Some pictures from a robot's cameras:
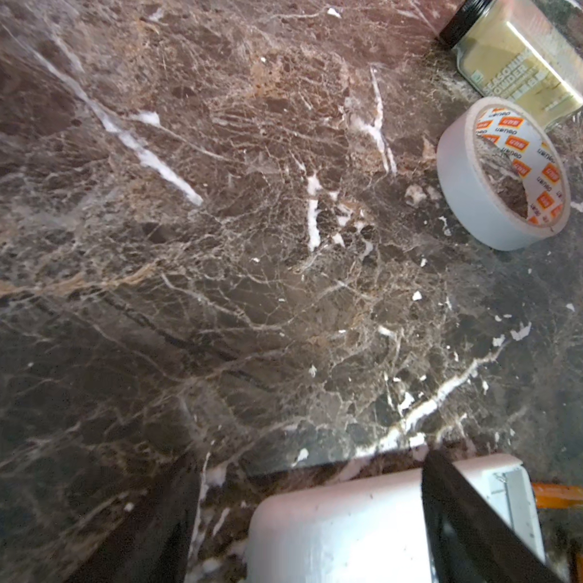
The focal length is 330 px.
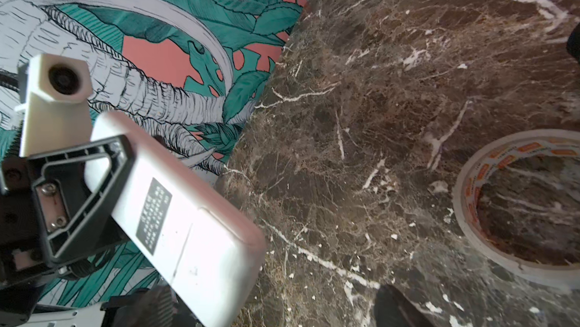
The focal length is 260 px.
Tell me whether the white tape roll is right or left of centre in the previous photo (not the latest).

Right

